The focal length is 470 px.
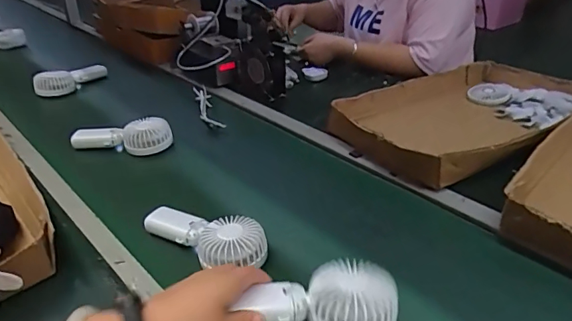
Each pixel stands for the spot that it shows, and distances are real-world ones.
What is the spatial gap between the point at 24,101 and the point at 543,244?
1054 mm

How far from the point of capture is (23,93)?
1080 millimetres

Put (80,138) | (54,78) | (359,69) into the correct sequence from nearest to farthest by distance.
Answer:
(80,138)
(54,78)
(359,69)

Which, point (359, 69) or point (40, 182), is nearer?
point (40, 182)

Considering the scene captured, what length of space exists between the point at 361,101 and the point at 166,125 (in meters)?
0.401

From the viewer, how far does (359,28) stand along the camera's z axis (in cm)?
135.2

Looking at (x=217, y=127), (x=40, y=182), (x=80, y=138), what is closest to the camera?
(x=40, y=182)

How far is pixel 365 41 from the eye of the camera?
126.9 cm

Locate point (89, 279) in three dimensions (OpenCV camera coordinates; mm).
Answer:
(-239, 145, 573)

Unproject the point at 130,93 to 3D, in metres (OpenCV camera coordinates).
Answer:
(-0.357, -0.153, 1.077)

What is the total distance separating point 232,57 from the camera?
109.1 centimetres

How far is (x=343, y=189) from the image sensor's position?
845 millimetres

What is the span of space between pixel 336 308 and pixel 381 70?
86.9 centimetres

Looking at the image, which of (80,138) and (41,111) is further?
(41,111)

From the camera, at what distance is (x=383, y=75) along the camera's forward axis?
118.5 cm

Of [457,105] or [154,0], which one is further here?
[154,0]

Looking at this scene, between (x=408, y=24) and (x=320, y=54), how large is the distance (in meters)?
0.238

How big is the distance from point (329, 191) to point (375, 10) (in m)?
0.683

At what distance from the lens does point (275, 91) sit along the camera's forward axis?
109.2 cm

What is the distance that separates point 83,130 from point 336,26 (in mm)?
954

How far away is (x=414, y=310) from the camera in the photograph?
50.6 cm

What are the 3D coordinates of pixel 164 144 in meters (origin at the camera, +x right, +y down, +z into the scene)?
(-0.221, -0.028, 0.852)

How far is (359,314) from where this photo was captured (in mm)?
432
